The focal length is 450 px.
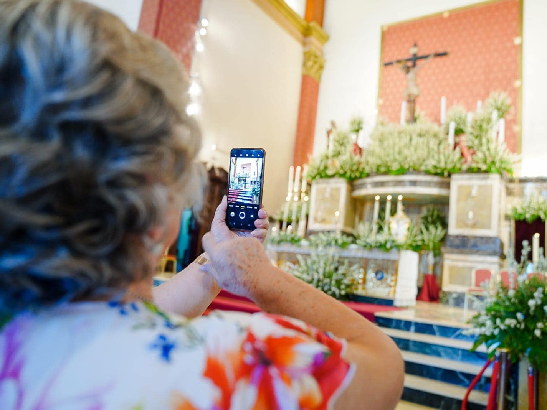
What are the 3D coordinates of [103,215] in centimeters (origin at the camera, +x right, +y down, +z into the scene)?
(-20, 1, 53)

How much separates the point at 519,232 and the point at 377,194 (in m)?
2.32

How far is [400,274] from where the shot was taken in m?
5.36

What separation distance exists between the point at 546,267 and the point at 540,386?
679mm

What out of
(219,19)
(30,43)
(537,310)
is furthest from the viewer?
(219,19)

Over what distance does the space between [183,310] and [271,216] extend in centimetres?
895

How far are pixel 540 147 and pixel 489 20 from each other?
10.1ft

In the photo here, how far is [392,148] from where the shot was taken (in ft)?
25.9

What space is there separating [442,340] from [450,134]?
4.39 meters

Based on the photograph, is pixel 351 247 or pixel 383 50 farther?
pixel 383 50

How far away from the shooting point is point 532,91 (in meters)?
8.77

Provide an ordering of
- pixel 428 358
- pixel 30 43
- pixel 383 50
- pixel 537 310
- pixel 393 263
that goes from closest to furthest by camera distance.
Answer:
pixel 30 43 → pixel 537 310 → pixel 428 358 → pixel 393 263 → pixel 383 50

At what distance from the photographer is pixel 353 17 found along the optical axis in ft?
37.3

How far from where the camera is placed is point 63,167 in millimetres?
506

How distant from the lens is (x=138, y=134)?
0.54 meters

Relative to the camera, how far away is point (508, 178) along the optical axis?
7426mm

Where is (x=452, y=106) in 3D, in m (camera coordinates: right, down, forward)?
(3.76, -2.08, 9.36)

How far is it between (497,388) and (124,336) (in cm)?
271

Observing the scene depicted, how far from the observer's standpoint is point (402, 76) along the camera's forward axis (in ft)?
33.5

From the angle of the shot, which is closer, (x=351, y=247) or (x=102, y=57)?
(x=102, y=57)

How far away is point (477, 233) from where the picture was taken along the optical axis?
22.0 feet

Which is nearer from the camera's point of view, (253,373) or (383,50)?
(253,373)

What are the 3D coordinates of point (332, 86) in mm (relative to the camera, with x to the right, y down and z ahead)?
(1498, -3027, 11372)
